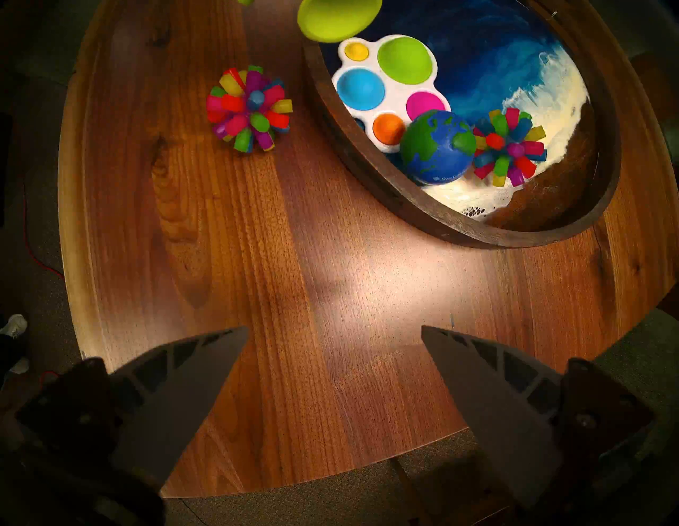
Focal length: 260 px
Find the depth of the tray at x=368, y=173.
23.0 centimeters, roughly.

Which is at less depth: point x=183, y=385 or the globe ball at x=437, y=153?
Point x=183, y=385 is closer.

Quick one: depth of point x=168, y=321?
It's 24.2 centimeters away.

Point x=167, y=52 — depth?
That's 24.3 centimeters.

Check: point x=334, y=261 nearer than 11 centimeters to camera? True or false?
false

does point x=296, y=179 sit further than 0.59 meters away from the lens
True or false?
false

